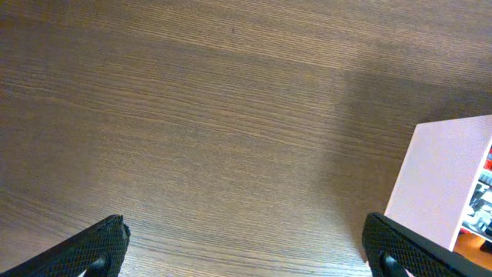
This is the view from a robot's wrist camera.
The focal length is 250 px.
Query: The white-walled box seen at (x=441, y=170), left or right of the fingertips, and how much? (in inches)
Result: right by 7.4 in
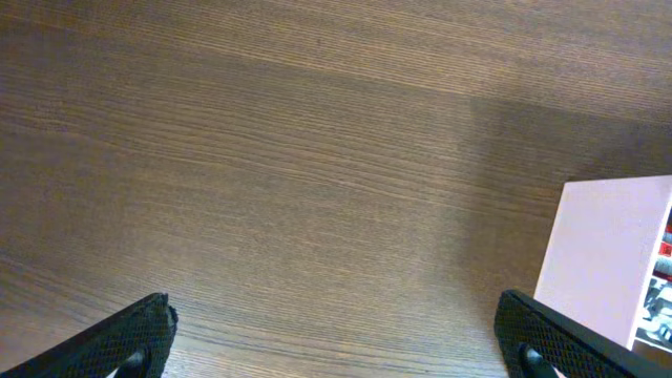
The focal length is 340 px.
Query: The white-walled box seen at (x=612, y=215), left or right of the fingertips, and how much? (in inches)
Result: right by 7.6 in
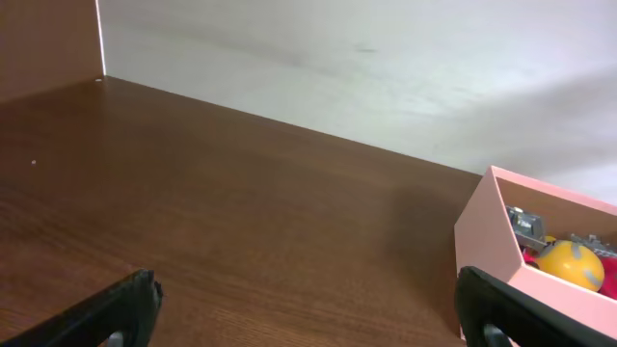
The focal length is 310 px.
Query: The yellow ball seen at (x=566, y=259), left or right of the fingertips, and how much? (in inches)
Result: right by 9.9 in
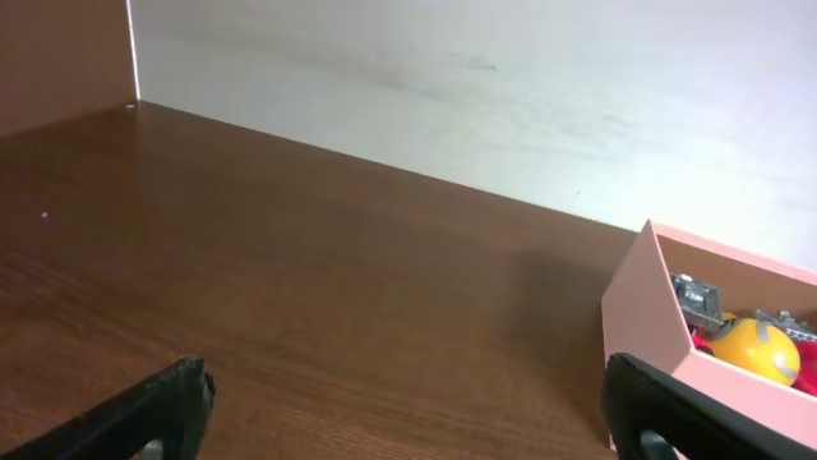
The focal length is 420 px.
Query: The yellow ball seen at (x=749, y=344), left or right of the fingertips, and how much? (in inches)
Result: right by 9.9 in
